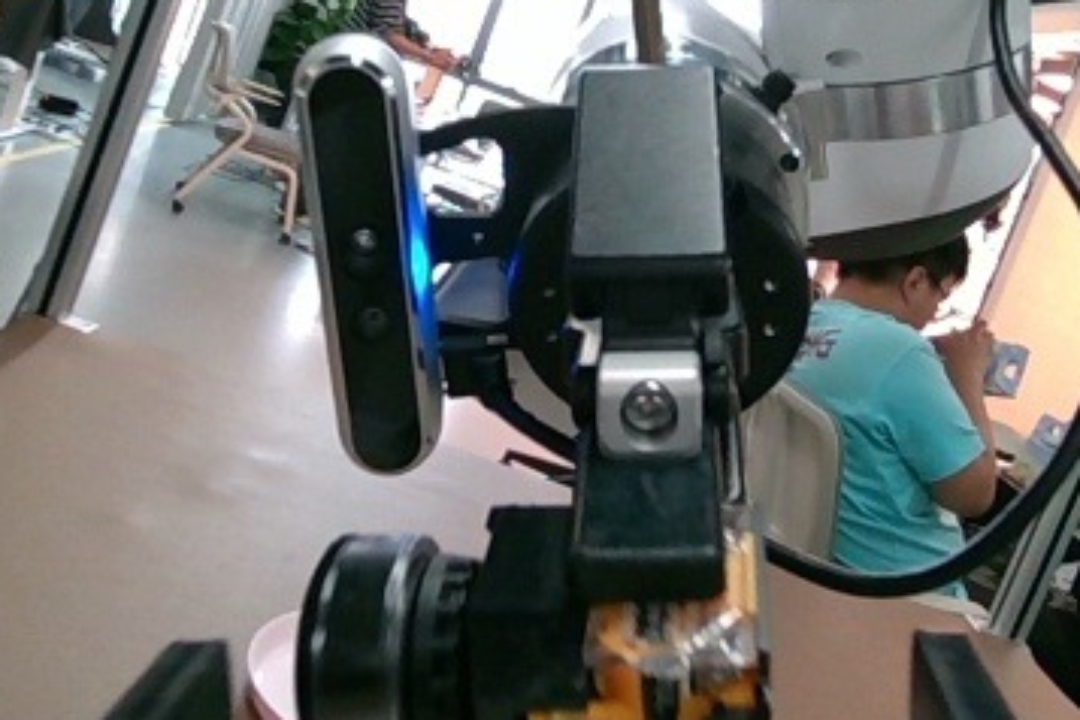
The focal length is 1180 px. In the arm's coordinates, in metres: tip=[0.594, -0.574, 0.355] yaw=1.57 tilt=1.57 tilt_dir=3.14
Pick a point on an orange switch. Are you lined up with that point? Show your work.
Orange switch: pixel (648, 697)
Where the gripper would land if it went straight down: below the image
Offset right in the image ≈ 0.017 m
Offset up in the image ≈ 0.034 m
Image right, in the arm's axes = (cos(yaw), sin(yaw)) = (cos(1.57), sin(1.57)) = (0.001, 1.000)
Image up, in the arm's axes = (-sin(yaw), cos(yaw)) = (-1.000, 0.001)
Move = offset right × image right + offset up × image up = 0.017 × (0.001, 1.000) + 0.034 × (-1.000, 0.001) = (-0.034, 0.017) m
New position = tip + move = (0.594, -0.574) + (-0.034, 0.017) = (0.560, -0.557) m
Length of the move = √((-0.034)² + 0.017²) = 0.038 m
Lined up (within 0.02 m)? 0.038 ≥ 0.02, so no
